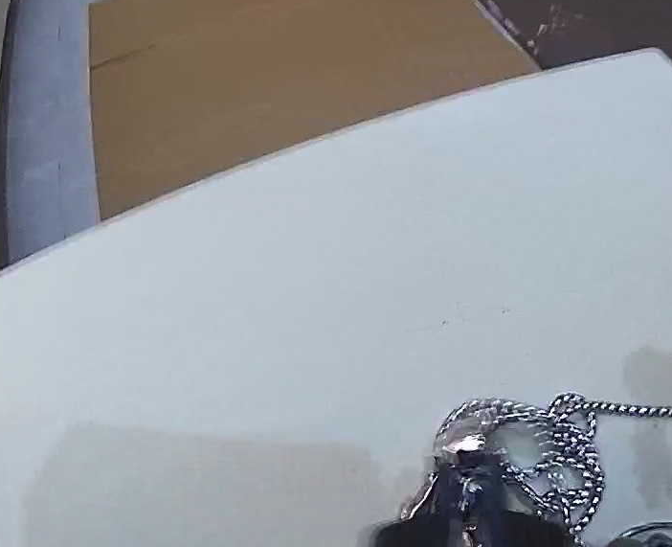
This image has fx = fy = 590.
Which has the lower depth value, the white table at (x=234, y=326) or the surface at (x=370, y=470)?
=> surface at (x=370, y=470)
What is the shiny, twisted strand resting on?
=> It is resting on a smooth white tabletop.
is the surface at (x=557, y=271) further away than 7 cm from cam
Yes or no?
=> yes
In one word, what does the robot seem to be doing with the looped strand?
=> Grasping
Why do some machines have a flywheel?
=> A flywheel stores rotational energy and helps keep a machine's speed steady.
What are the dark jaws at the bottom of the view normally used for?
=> Gripping and holding objects
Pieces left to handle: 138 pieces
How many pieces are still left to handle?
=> There are 138 pieces left to handle.
